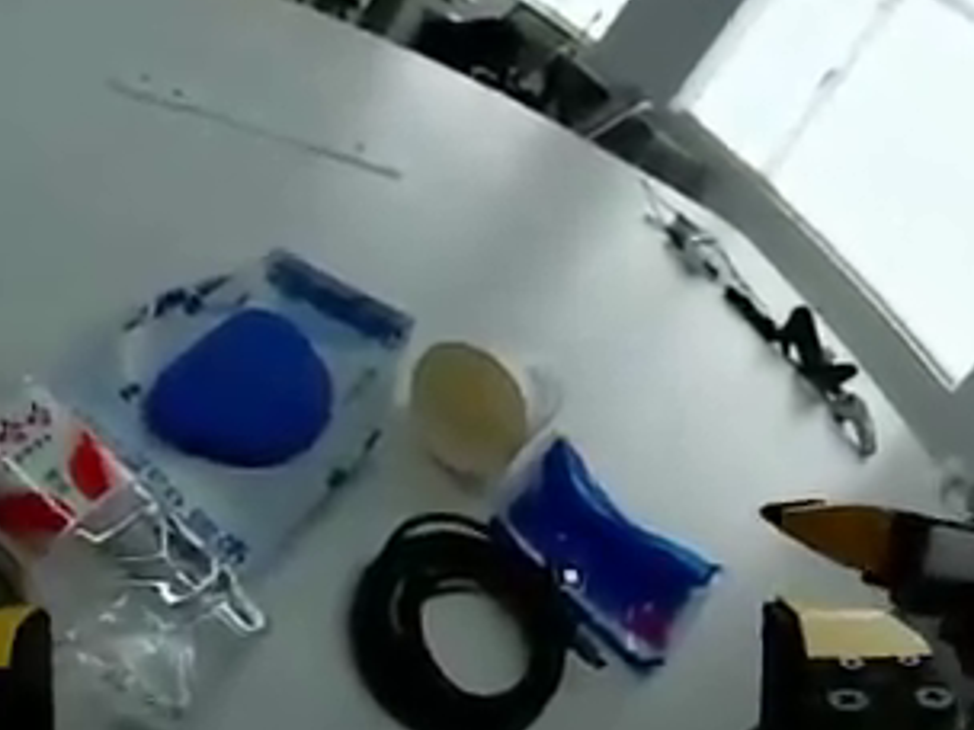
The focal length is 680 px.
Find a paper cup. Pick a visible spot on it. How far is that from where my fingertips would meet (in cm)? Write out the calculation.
Where the fingertips would meet: pixel (375, 590), depth ≈ 12.4 cm
Paper cup: pixel (482, 401), depth ≈ 35.5 cm
Forward = object depth - fingertip depth = 35.5 - 12.4 = 23.1 cm
Right of the fingertips ≈ 5.2 cm
Down from the fingertips ≈ -1.2 cm
Distance = √(forward² + right² + down²) = √(23.1² + 5.2² + (-1.2)²) = 23.7 cm
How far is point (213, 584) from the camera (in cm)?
19.5
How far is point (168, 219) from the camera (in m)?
0.41
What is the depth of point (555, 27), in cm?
284.3
